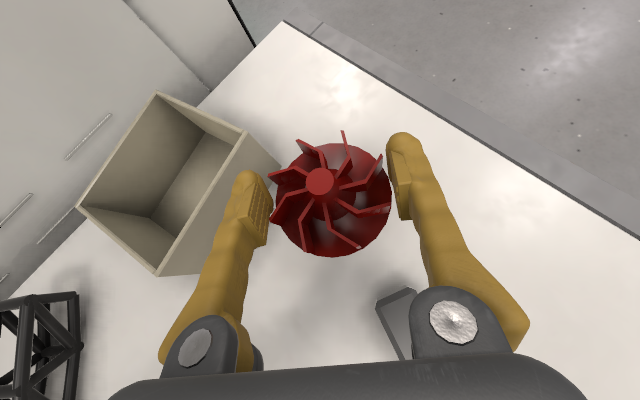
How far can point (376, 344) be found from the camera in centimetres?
17.9

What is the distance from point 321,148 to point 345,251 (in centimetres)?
6.7

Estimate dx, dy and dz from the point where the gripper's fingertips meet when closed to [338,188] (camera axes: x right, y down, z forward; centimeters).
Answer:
(0.7, 0.8, -1.3)

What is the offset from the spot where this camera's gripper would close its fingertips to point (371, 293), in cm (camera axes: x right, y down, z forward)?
(3.9, 9.0, 5.4)

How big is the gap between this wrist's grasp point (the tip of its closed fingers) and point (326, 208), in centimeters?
2.3

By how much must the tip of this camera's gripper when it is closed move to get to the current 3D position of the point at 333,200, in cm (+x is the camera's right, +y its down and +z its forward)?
(0.4, 1.5, -1.2)

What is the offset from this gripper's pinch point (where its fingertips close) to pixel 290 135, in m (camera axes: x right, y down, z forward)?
(-0.033, -0.053, 0.108)

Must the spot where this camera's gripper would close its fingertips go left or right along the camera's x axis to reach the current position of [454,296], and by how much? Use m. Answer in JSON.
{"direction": "right", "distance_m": 0.029}

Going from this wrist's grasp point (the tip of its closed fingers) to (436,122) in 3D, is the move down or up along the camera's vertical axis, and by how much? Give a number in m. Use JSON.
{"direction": "up", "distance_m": 0.056}

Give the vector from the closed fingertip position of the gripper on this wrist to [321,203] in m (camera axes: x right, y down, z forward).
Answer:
(-0.002, 0.016, -0.011)

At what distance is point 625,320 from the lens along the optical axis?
0.15 metres

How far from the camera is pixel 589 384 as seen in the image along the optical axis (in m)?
0.15

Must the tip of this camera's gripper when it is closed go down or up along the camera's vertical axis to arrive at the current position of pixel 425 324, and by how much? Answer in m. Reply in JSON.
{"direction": "down", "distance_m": 0.042}

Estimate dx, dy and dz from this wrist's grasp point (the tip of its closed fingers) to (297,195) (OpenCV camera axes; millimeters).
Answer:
(-15, 12, -5)

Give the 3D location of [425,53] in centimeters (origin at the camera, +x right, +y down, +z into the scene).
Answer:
(48.6, -67.5, 107.5)

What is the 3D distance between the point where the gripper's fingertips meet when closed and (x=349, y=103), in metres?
0.13

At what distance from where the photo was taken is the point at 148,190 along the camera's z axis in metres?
0.24

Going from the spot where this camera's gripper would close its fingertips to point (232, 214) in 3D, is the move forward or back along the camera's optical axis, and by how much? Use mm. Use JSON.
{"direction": "back", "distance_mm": 22}

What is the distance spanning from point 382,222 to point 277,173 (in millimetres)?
66

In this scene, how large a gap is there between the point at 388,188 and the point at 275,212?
6.6 centimetres
